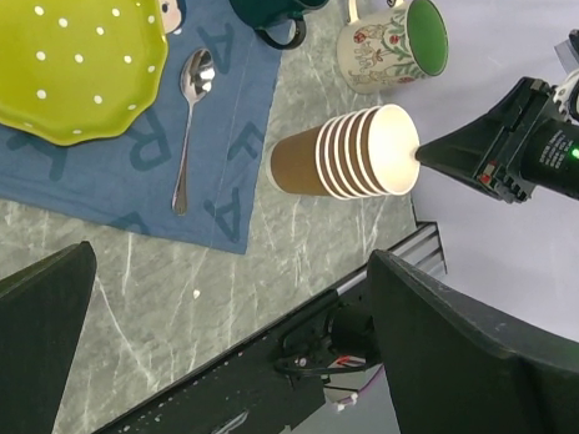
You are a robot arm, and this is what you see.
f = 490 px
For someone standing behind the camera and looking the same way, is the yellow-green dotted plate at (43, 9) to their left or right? Left
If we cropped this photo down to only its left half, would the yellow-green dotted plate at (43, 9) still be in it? Yes
